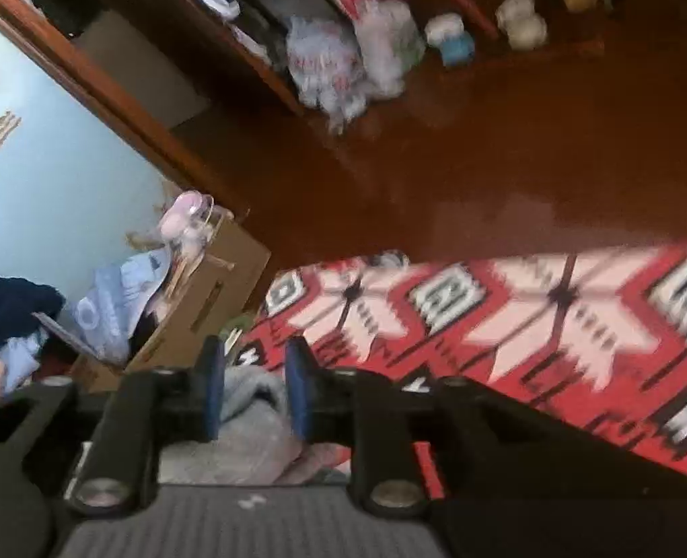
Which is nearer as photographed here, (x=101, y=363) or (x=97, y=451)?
(x=97, y=451)

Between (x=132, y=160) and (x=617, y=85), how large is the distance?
1.392 m

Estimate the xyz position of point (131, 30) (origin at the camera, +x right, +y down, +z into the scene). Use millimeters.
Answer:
(-1131, -1365, 2323)

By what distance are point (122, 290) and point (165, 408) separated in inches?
49.68

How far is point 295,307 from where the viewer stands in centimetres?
32.6

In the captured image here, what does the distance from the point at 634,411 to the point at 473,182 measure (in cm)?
100.1

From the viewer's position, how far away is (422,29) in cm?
144.2

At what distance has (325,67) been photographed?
1650mm

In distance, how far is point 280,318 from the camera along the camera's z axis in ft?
1.079

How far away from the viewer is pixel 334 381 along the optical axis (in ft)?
0.327

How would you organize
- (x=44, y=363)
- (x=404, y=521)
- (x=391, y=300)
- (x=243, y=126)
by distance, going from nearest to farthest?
(x=404, y=521)
(x=391, y=300)
(x=44, y=363)
(x=243, y=126)

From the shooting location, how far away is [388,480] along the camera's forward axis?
6.1 cm

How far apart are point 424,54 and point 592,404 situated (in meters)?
1.550

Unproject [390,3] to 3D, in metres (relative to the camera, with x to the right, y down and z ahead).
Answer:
(0.178, -0.848, 1.397)

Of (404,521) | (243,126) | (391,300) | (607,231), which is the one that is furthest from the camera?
(243,126)

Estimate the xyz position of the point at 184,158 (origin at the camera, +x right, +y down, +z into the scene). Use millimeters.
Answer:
(-503, -384, 1506)

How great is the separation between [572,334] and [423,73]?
4.864 ft

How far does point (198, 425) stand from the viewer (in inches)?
3.47

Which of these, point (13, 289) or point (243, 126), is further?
point (243, 126)

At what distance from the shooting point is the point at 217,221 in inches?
51.10

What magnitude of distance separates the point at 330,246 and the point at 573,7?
963mm

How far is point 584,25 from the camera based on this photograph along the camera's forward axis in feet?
3.557

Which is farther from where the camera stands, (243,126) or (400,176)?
(243,126)
